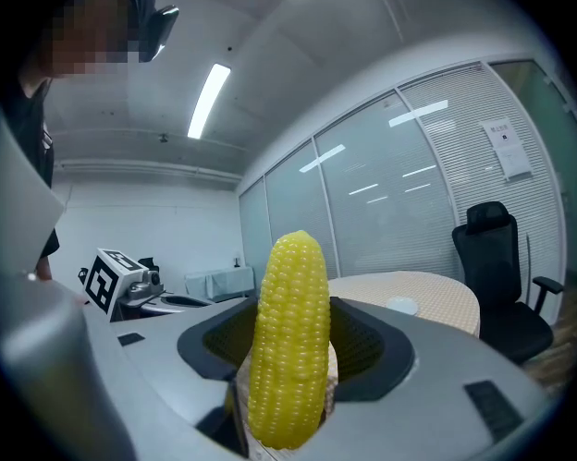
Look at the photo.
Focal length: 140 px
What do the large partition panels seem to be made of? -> They seem to be made of glass.
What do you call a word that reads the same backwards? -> A palindrome
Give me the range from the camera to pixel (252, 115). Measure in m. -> 2.15 m
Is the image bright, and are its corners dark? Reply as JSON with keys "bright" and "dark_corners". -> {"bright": true, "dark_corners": true}
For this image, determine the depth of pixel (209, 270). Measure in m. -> 2.60 m
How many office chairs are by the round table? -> Just one
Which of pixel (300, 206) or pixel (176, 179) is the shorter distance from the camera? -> pixel (300, 206)
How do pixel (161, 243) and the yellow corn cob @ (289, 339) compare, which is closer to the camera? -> the yellow corn cob @ (289, 339)
